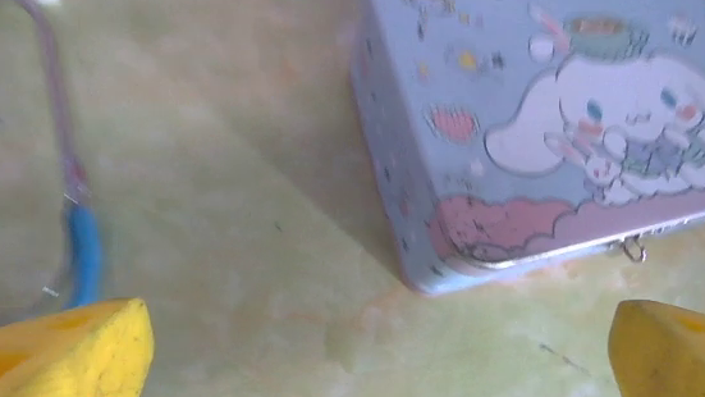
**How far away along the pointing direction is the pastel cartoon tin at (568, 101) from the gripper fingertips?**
About 10.2 centimeters, forward only.

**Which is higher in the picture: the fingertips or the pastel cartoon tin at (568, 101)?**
In the picture, the pastel cartoon tin at (568, 101) appears higher than the fingertips.

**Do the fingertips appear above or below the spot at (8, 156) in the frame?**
The fingertips appear below the spot at (8, 156) in the frame.

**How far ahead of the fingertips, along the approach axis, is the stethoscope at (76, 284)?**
Approx. 7.0 centimeters.

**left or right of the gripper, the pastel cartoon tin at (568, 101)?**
The answer is right.

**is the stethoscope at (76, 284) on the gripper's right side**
no

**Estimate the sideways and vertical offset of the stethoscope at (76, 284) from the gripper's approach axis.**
Go 11.9 centimeters to the left and 7.3 centimeters down.

